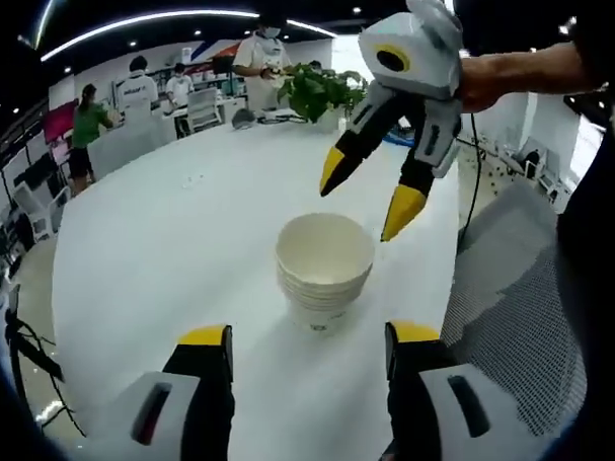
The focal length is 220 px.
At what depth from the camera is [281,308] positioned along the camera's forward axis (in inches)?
9.31

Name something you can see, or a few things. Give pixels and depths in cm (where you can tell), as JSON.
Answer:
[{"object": "green potted plant", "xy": [316, 90], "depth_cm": 64.5}, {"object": "grey mesh chair", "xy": [524, 277]}, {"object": "round white table", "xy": [149, 248], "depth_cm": 30.3}]

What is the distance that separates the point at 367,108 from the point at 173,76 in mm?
4427

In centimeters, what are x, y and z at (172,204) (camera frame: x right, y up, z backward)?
(-30.1, 5.8, -40.9)

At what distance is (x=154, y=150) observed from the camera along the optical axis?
0.79m

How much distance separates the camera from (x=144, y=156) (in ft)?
2.42

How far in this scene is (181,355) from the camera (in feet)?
0.22

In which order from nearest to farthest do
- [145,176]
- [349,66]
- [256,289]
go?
[256,289], [145,176], [349,66]

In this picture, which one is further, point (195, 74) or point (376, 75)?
point (195, 74)

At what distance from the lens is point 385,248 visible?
0.31 metres

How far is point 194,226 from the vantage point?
35.1cm

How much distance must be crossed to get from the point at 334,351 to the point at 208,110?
10.245ft

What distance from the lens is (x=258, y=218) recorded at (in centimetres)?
36.8

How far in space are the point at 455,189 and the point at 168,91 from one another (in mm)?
4292

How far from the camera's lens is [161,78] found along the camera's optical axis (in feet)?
9.83

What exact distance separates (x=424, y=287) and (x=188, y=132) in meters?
3.08

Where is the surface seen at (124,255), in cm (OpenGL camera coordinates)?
(-33.8, -4.9, -28.5)

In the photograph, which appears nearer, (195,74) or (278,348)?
(278,348)
